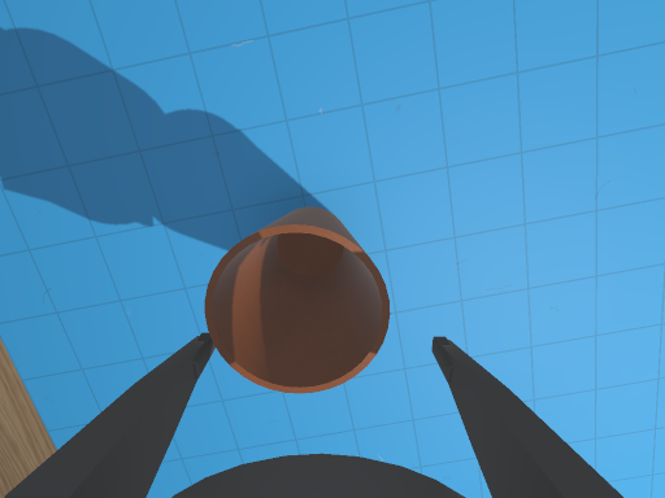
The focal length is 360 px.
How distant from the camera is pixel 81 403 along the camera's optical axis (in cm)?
27.5

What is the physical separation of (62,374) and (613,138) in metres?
0.412

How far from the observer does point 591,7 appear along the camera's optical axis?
206mm

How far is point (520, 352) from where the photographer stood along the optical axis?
0.874 feet

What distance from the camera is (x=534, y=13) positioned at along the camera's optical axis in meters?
0.206

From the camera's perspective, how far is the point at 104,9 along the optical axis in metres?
0.204

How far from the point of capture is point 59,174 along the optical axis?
0.750 feet

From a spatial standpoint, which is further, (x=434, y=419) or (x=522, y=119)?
(x=434, y=419)

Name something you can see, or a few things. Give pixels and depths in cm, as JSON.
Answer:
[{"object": "cup", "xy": [298, 305], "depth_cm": 20.8}]

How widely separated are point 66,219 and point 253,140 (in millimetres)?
135

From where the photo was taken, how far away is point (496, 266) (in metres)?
0.248

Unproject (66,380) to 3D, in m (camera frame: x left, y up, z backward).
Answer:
(0.199, -0.099, -0.270)

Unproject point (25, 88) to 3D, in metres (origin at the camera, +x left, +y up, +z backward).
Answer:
(0.183, 0.096, -0.215)

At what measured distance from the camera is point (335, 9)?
0.205 metres

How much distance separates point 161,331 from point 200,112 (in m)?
0.154

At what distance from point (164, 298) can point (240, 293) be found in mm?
113

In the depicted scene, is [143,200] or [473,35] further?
[143,200]

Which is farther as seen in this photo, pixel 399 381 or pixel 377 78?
pixel 399 381
